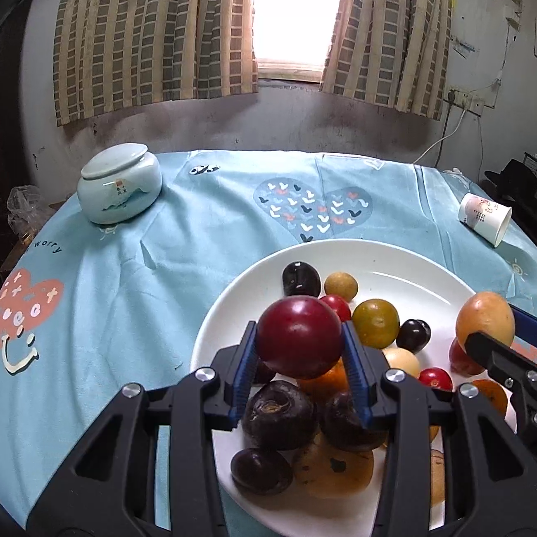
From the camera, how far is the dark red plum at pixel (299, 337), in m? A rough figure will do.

0.09 m

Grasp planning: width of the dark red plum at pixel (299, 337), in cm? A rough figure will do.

4 cm

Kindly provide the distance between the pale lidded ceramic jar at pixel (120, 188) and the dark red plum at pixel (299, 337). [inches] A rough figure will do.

12 in

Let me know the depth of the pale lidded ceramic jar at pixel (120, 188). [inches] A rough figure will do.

10 in

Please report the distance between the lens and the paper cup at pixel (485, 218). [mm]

311 mm

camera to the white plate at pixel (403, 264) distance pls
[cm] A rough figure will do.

24 cm

